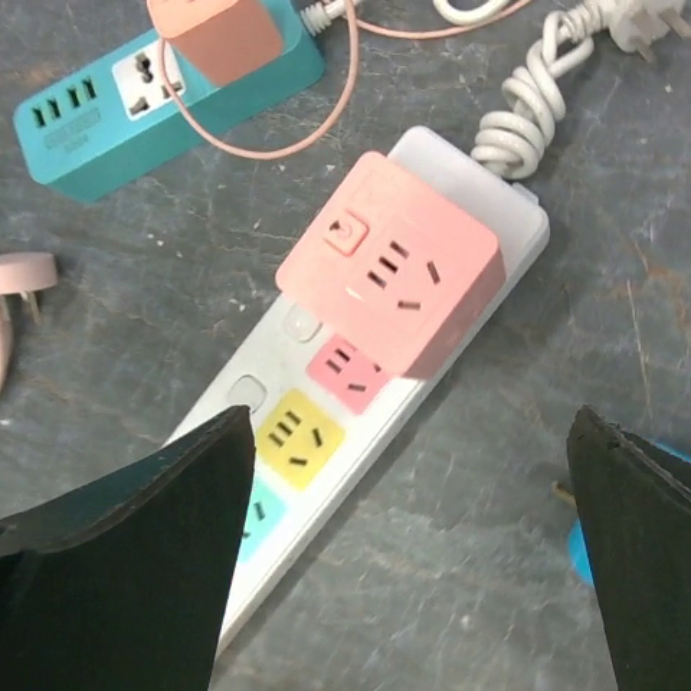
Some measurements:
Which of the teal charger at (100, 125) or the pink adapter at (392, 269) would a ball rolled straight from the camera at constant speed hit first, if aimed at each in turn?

The pink adapter

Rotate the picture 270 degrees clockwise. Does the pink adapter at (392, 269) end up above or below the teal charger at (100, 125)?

Above

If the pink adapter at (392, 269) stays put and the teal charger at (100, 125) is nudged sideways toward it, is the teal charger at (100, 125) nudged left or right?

Right

